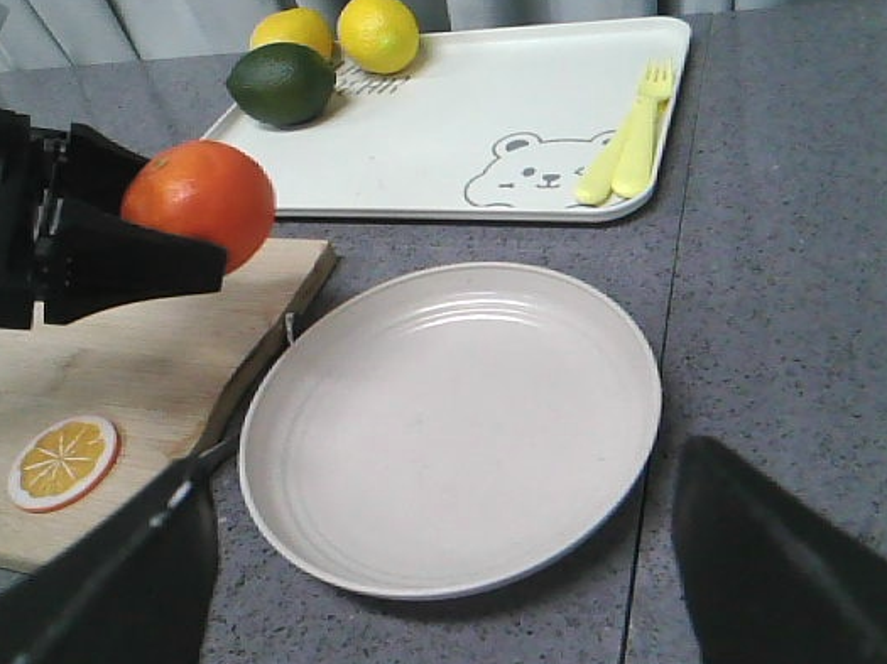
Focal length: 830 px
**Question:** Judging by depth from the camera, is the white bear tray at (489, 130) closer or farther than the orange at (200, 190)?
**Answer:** farther

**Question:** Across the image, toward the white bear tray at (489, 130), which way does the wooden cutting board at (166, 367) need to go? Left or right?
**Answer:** right

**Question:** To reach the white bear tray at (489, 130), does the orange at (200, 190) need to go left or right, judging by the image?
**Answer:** right

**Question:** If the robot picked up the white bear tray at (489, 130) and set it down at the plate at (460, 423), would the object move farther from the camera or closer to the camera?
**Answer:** closer

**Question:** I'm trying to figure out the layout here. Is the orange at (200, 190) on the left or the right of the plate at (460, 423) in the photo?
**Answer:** left

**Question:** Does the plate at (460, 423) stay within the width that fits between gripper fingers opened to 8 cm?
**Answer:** nope

